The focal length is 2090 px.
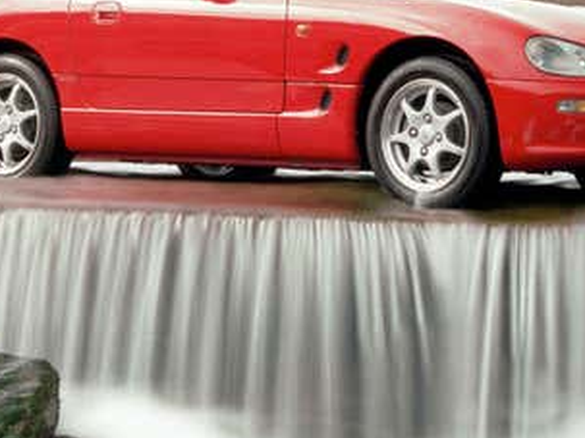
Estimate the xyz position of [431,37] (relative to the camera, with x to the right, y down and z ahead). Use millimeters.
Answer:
(618, -807, 9303)

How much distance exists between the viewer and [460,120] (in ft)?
30.3

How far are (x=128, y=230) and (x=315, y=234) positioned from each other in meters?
0.93

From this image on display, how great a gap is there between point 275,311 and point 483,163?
1.12 m

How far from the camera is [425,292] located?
356 inches

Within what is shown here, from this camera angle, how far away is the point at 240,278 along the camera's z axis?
30.4 feet

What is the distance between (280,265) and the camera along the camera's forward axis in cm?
919

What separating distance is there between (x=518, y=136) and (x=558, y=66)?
0.36 meters

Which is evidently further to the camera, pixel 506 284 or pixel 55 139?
pixel 55 139

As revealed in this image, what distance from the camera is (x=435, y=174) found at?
30.6 ft

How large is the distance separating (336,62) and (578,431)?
2.05 meters

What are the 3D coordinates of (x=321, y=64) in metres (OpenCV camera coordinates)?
(0.13, -0.71, 9.68)

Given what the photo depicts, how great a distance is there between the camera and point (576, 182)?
1182cm

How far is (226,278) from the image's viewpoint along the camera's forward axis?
929 centimetres

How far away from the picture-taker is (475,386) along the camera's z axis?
8967 mm

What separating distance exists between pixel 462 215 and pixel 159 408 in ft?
5.26

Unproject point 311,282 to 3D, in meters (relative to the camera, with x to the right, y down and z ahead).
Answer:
(0.08, 0.28, 9.14)

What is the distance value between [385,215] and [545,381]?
1.01 meters

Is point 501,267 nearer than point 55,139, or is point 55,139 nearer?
point 501,267

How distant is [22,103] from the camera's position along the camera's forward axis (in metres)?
11.1
